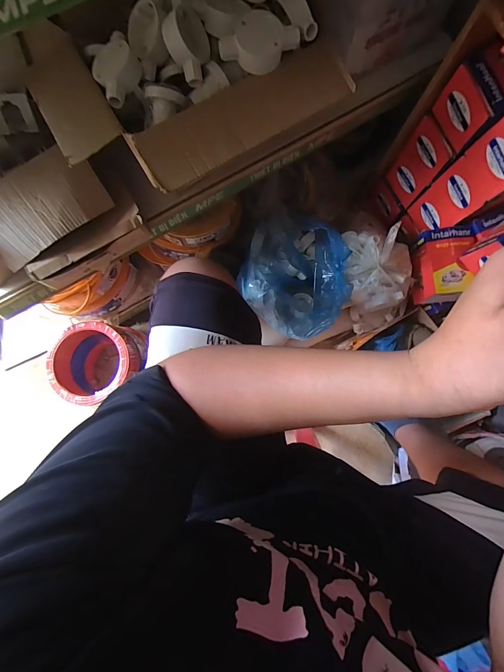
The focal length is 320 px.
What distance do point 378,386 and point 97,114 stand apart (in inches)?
22.79

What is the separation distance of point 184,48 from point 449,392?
1.738 ft

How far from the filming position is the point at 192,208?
2.273 feet

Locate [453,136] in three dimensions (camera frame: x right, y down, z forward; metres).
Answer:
(0.433, -0.427, 0.678)

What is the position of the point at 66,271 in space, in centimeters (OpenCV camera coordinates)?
(-35.1, -12.1, 59.9)

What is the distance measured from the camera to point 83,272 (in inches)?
24.71

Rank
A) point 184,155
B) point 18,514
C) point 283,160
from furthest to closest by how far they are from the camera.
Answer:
point 283,160 → point 184,155 → point 18,514

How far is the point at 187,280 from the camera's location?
38.0 centimetres

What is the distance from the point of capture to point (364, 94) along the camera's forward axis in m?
0.67

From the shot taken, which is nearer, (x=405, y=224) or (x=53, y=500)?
(x=53, y=500)

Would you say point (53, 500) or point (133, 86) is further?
point (133, 86)

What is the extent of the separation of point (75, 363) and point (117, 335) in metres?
0.16

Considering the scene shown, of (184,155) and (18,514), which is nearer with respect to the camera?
(18,514)

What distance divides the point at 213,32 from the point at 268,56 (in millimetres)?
89

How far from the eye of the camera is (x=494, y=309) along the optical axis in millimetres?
171

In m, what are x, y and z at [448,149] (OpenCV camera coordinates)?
(0.439, -0.416, 0.704)

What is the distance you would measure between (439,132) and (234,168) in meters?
0.46

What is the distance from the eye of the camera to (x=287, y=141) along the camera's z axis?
690 millimetres

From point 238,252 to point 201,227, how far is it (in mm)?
171

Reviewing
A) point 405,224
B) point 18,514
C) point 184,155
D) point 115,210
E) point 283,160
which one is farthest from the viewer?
point 405,224

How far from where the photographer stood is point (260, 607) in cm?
21.1

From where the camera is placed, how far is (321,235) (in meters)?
0.82

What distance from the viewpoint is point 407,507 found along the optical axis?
18.85 inches
